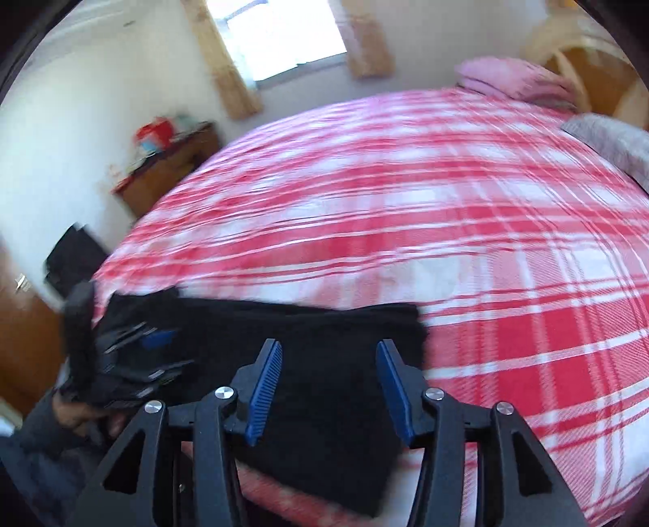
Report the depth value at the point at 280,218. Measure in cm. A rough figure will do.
That's 38 centimetres.
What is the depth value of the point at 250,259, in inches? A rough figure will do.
Looks like 13 inches.
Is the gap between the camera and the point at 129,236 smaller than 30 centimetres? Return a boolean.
false
